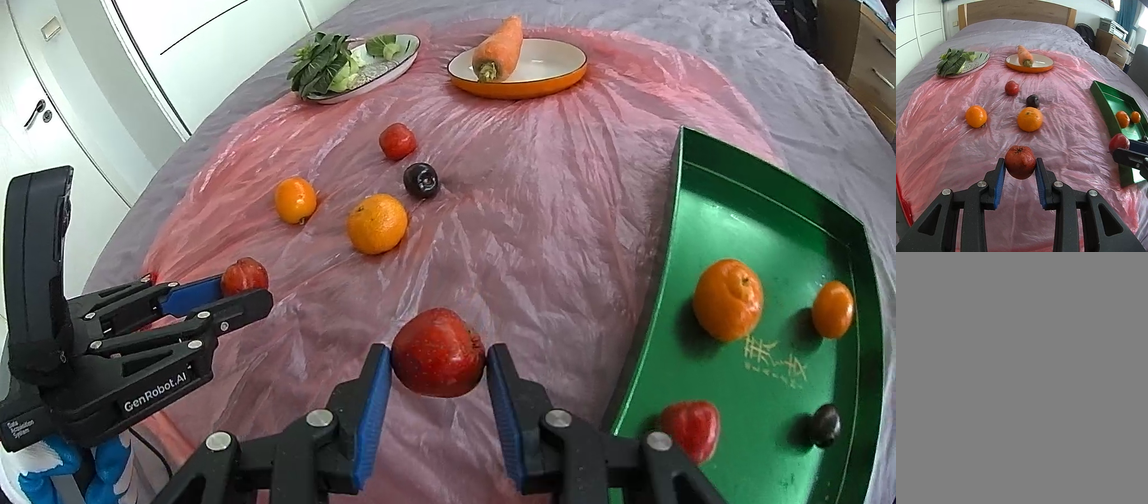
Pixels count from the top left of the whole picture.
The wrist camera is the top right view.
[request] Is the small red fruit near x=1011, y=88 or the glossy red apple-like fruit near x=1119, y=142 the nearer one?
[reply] The glossy red apple-like fruit.
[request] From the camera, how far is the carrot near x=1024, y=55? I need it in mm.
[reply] 339 mm.
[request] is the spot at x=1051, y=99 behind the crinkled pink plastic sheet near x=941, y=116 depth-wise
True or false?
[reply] True.
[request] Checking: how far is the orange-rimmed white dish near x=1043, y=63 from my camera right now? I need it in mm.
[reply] 388 mm.
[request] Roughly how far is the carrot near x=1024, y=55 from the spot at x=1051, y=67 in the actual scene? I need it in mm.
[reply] 102 mm.
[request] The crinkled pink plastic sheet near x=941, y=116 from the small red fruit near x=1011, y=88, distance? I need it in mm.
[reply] 165 mm.
